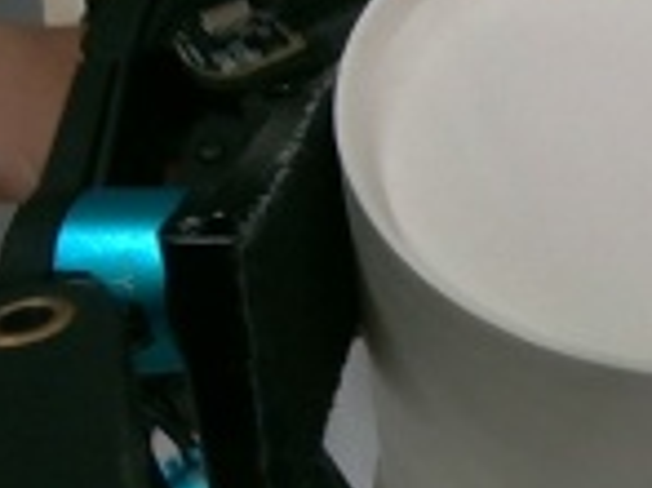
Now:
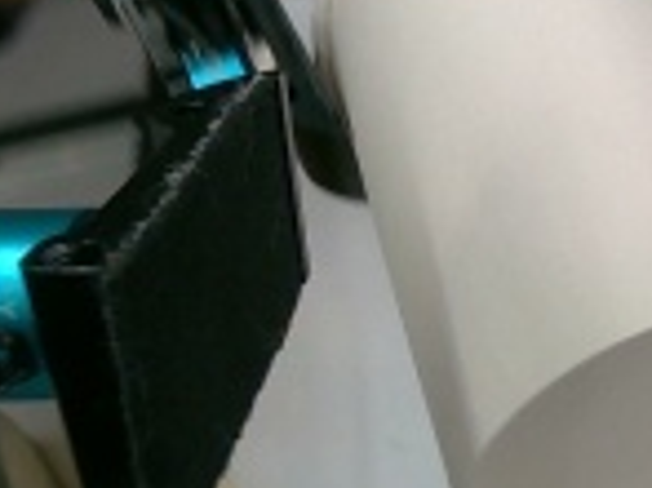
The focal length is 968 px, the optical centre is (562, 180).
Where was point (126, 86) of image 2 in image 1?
out of view
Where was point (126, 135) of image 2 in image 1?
out of view
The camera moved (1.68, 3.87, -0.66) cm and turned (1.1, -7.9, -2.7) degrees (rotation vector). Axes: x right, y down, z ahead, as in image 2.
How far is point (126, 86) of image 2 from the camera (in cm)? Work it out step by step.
Match in image 1: out of view, so can't triangulate
Estimated depth ≈ 149.6 cm
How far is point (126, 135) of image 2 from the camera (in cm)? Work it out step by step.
Match in image 1: out of view, so can't triangulate
Estimated depth ≈ 144.1 cm
